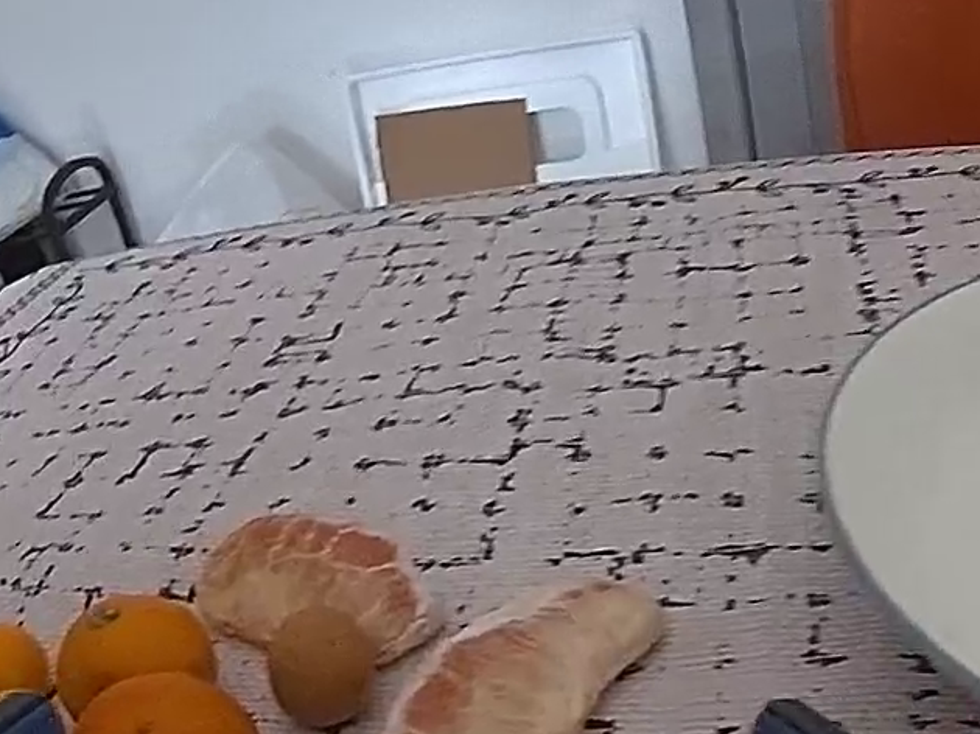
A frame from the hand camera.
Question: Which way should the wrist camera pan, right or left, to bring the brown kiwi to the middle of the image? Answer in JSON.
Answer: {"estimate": "left"}

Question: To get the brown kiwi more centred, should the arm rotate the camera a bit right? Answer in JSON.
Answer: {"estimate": "no"}

